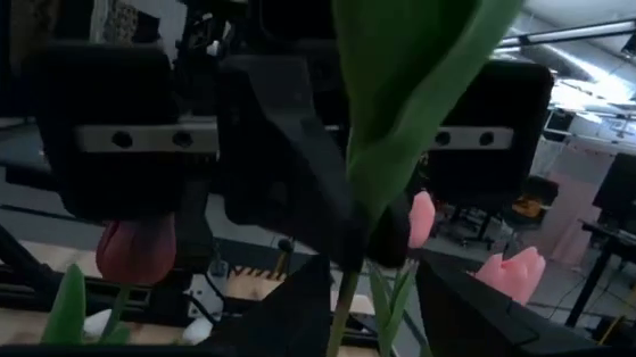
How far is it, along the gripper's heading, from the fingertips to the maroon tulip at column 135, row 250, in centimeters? Roughly 4 cm ahead of the tips.
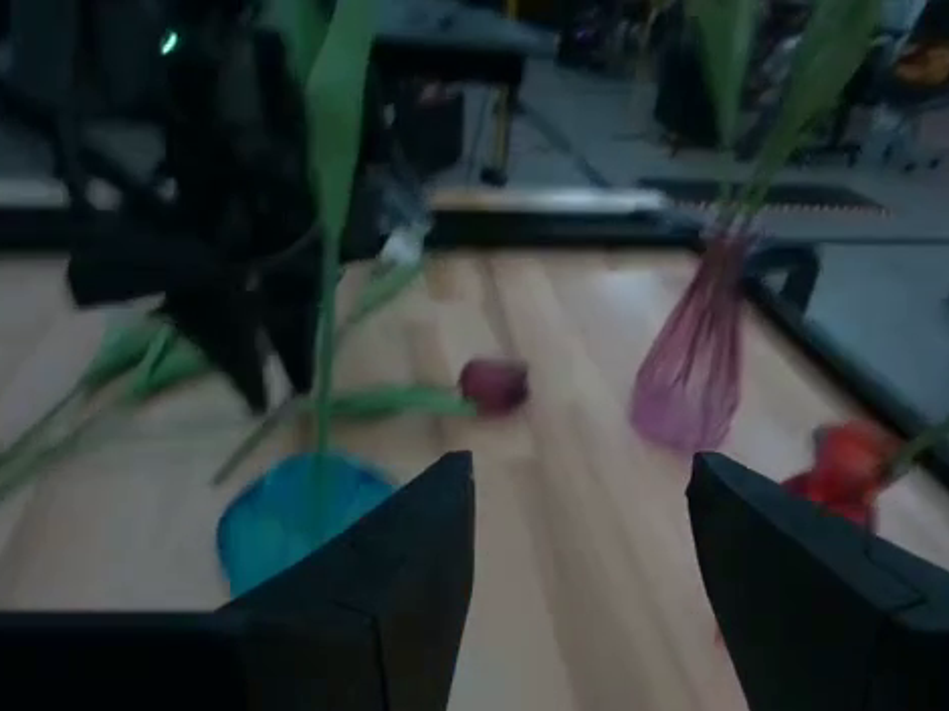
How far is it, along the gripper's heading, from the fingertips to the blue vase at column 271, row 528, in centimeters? Roughly 10 cm ahead of the tips.
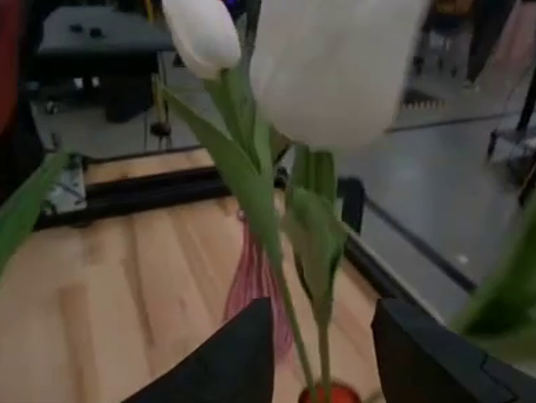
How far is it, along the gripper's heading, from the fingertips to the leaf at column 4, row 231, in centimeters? Roughly 3 cm ahead of the tips.
